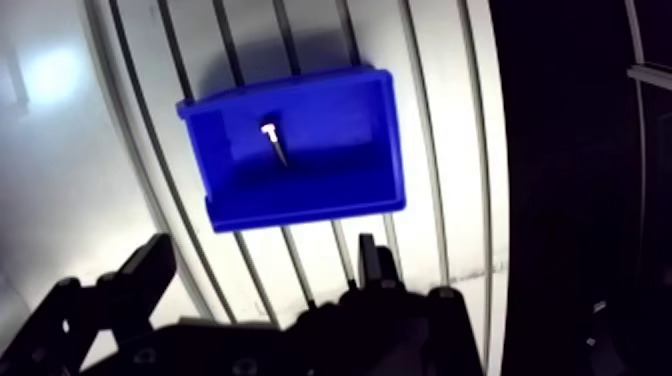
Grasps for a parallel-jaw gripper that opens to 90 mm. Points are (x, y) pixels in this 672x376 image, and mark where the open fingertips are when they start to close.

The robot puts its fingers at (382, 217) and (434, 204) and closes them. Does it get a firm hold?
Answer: No

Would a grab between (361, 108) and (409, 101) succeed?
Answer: Yes

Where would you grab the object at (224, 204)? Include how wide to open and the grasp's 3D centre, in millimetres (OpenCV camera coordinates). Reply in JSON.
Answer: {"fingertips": [[311, 165], [318, 228]], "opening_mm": 57, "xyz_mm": [-14, 0, 315]}

